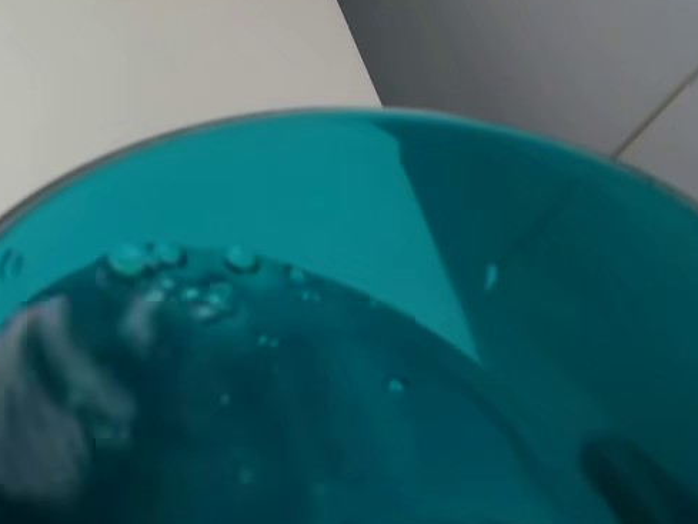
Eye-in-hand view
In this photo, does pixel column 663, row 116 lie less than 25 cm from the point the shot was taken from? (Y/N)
N
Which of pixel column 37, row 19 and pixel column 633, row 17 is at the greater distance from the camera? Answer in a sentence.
Comparing pixel column 633, row 17 and pixel column 37, row 19, the more distant object is pixel column 633, row 17.
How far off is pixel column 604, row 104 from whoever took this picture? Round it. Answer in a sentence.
In camera coordinates, pixel column 604, row 104 has a depth of 47 cm.
